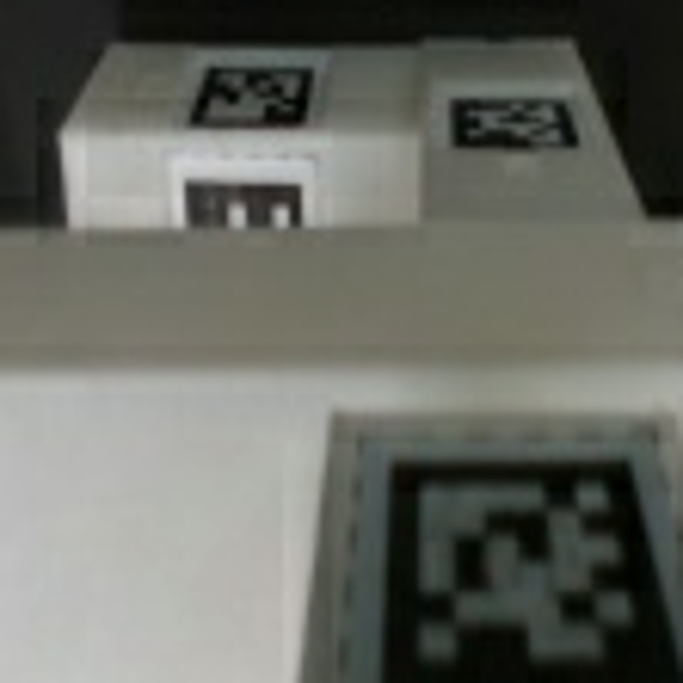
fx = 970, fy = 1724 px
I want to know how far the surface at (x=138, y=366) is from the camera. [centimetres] roughly 10.4 cm
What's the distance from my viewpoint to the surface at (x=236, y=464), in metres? roughly 0.103 m
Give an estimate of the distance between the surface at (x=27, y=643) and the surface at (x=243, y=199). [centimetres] roughly 7.1 cm
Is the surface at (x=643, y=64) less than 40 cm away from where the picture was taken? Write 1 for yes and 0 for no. 1
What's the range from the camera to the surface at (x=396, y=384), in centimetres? roughly 10.2 cm
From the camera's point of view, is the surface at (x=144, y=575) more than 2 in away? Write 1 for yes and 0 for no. 1
